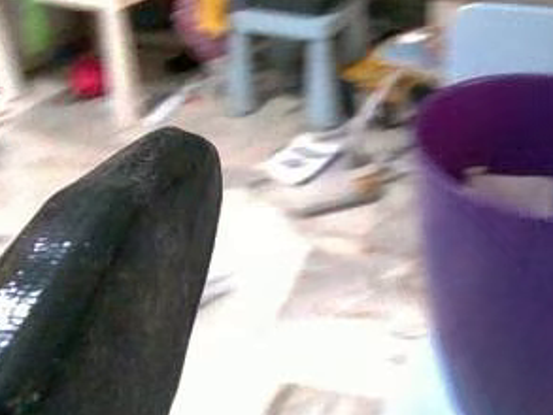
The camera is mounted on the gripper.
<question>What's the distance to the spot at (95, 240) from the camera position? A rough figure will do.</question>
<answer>About 0.07 m.</answer>
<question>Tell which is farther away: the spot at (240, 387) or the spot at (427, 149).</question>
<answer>The spot at (240, 387).</answer>
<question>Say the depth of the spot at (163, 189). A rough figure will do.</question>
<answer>About 0.08 m.</answer>
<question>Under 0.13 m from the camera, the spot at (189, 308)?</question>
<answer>Yes.</answer>
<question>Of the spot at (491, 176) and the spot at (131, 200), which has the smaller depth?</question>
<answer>The spot at (131, 200).</answer>
